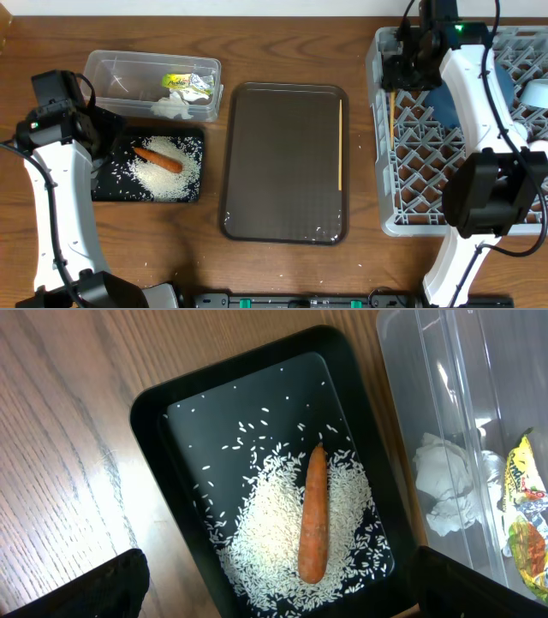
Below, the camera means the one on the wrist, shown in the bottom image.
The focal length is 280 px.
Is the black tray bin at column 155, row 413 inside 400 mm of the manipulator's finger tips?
yes

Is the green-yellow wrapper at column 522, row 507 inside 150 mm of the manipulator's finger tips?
no

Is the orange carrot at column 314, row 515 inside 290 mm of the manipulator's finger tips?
yes

